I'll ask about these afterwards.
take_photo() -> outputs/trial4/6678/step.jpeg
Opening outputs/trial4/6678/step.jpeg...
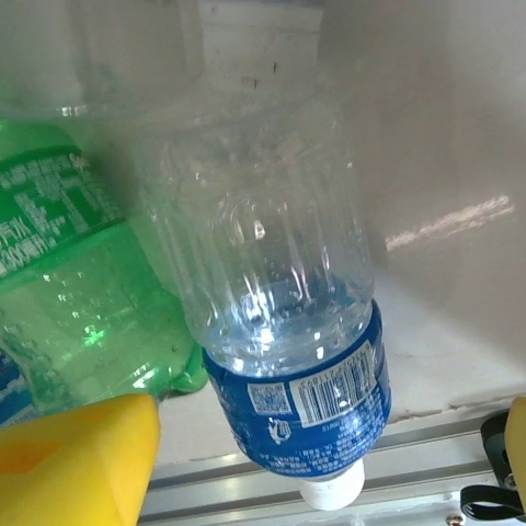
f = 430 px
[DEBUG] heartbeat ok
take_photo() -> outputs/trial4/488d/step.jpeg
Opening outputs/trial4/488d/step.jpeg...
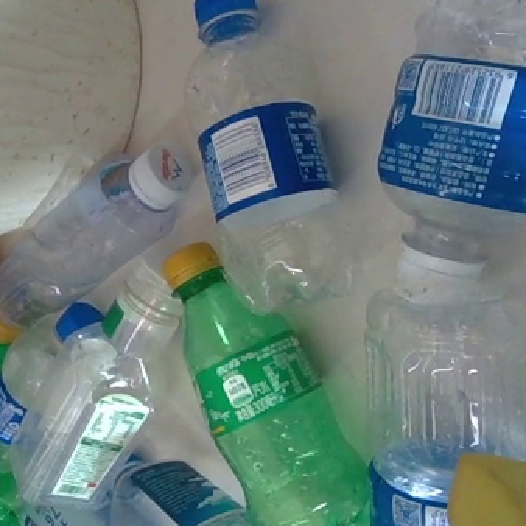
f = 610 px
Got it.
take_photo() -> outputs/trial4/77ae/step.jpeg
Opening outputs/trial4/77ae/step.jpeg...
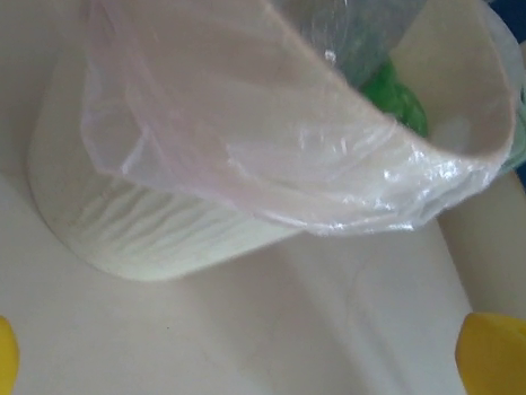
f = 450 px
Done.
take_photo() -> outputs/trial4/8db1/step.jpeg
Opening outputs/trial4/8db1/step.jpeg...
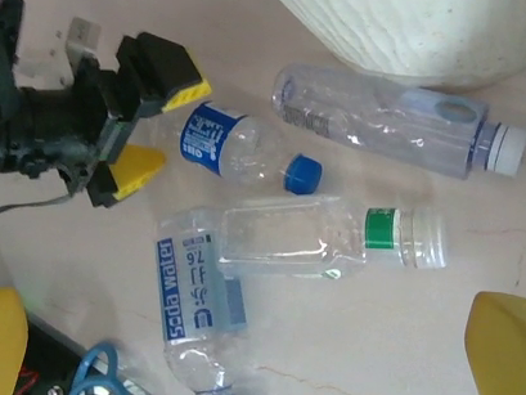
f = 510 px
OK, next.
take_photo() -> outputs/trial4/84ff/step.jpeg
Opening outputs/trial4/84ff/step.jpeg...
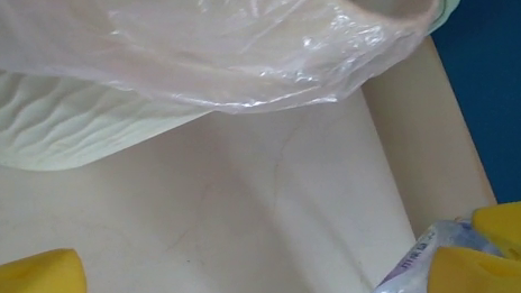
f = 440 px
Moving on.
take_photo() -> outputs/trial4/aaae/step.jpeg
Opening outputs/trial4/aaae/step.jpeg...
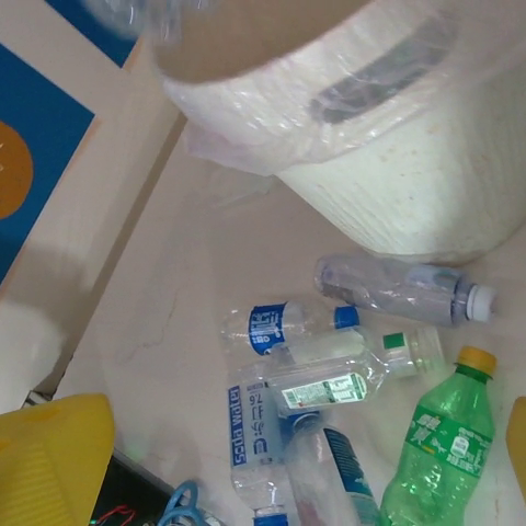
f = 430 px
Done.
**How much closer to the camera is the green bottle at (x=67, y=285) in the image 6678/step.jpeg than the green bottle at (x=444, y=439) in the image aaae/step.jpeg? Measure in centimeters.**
18.2

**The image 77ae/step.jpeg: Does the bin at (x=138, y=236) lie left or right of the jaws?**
left

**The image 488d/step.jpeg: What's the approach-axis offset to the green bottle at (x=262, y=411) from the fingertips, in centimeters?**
14.8

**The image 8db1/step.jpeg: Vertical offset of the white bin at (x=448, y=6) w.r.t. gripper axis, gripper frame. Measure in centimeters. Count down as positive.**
-1.7

